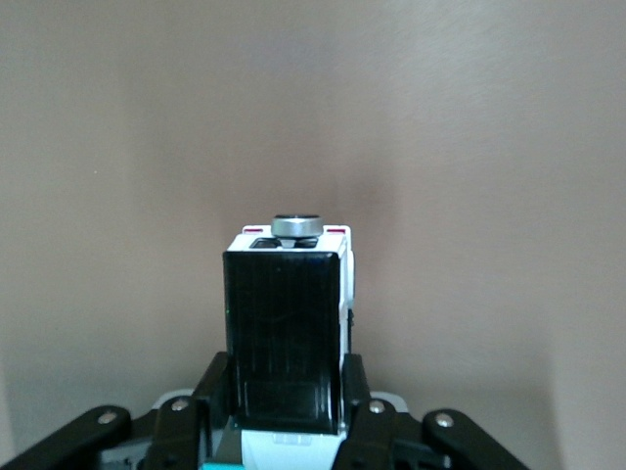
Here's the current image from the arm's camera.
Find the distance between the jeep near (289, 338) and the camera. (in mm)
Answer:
~140 mm
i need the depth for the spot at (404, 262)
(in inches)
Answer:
~7.9 in
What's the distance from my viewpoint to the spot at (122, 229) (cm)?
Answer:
~22.1 cm
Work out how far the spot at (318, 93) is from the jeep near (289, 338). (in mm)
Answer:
~127 mm
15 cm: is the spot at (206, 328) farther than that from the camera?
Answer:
yes
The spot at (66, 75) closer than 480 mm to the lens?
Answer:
yes
